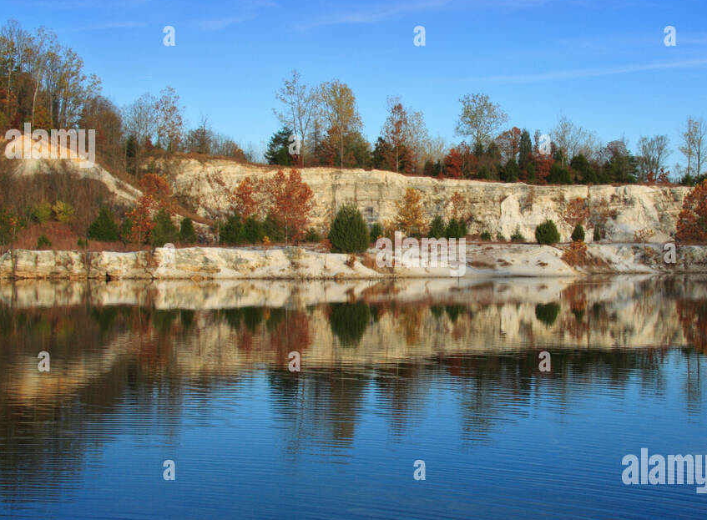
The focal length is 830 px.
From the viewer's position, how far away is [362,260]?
4674 cm

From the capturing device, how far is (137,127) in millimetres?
66265

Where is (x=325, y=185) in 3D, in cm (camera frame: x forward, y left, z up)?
(6261, 206, 551)

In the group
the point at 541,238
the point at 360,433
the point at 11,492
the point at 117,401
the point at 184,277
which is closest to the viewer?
the point at 11,492

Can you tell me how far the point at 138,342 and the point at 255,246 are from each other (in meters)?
31.1

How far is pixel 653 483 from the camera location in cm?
739

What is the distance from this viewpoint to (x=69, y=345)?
16.9m

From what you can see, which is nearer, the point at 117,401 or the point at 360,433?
the point at 360,433

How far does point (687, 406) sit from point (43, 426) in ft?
26.1

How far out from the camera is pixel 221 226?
51240mm

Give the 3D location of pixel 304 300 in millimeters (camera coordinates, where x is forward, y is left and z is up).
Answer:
(29326, 1704, -1408)

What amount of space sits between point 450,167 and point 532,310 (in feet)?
158

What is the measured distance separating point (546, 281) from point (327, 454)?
38515mm

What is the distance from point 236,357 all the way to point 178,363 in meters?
1.18

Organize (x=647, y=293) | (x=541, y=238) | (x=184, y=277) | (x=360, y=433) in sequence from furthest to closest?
(x=541, y=238)
(x=184, y=277)
(x=647, y=293)
(x=360, y=433)

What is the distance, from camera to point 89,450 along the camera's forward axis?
345 inches

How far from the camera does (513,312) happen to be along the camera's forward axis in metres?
24.4

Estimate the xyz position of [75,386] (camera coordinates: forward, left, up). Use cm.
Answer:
(1236, 401, -183)

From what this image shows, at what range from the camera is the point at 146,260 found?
43.3 metres

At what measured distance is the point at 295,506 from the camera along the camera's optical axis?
686 centimetres

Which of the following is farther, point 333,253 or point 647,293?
point 333,253

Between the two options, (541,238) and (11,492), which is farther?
(541,238)

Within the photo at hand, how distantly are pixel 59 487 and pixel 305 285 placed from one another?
32398 millimetres
